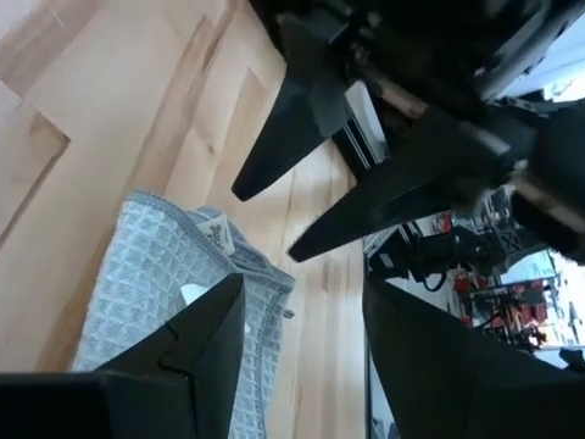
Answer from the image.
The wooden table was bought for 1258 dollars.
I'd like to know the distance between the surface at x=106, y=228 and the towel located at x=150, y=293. 4.7 cm
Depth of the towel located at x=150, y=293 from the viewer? 15.3 cm
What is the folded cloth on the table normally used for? It is normally used for wiping or drying things.
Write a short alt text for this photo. Black gripper fingers reach over a wooden table with a folded cloth on it in a cluttered workspace.
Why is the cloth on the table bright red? It isn't red; it's grey.
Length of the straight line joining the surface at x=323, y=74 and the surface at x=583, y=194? 10.6 cm
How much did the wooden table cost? 1258 dollars
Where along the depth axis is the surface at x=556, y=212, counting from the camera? 13.8 cm
